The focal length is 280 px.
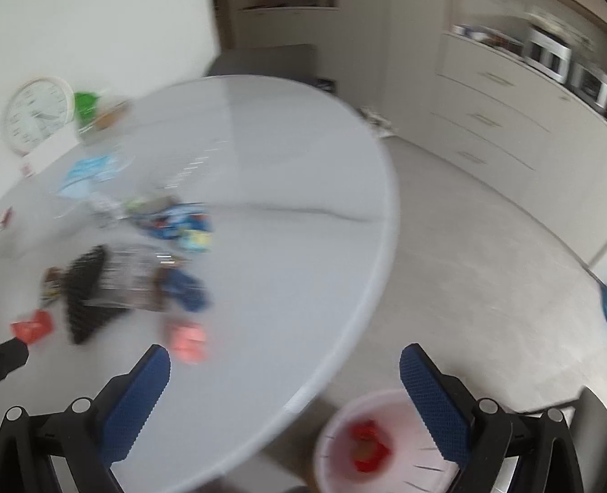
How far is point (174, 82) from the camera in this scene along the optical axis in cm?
86.3

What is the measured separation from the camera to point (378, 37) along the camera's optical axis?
1.445 metres

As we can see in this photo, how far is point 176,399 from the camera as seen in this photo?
0.711 feet

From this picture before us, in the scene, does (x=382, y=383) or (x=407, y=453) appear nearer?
(x=407, y=453)

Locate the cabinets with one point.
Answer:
[511,121]

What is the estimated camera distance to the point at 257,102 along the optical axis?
0.635 meters

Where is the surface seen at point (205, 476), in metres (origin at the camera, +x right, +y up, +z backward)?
(-0.083, -0.200, -0.171)

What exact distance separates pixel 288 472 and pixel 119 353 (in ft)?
2.568

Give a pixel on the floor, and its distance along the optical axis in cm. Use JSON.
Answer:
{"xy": [489, 252], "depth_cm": 127.9}

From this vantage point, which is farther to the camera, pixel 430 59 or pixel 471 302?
pixel 430 59

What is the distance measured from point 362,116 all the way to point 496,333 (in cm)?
170.0

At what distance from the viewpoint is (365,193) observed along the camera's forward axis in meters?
0.399

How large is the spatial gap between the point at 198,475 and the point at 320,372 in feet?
0.503

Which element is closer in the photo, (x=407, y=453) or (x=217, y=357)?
(x=217, y=357)

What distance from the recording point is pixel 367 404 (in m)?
0.445

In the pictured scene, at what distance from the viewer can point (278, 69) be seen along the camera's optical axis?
848 mm

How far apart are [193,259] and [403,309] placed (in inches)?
38.12

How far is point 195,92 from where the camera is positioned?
2.446 ft

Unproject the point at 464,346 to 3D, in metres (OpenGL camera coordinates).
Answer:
(0.678, -0.398, -0.969)

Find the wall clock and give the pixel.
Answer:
[38,114]
